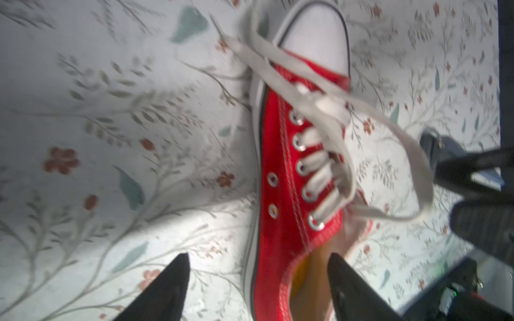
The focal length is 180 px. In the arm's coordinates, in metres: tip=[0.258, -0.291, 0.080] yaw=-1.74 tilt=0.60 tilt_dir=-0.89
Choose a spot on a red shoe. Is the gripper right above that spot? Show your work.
Red shoe: pixel (314, 212)
Where the gripper would land: (225, 221)
Error right in the image ≈ 0.041 m
Error up in the image ≈ 0.019 m
Image right, in the arm's axes = (cos(yaw), sin(yaw)) = (cos(-1.74), sin(-1.74)) = (-0.168, -0.986)
Image up, in the arm's axes = (-sin(yaw), cos(yaw)) = (0.986, -0.168)
Move = error right × image right + error up × image up = 0.041 × (-0.168, -0.986) + 0.019 × (0.986, -0.168) = (0.012, -0.044) m
Goal = tip + move = (0.258, -0.291) + (0.012, -0.044) = (0.270, -0.335) m
Distance to move = √(0.012² + (-0.044)²) = 0.046 m
Lined up (within 0.02 m)? 0.046 ≥ 0.02, so no
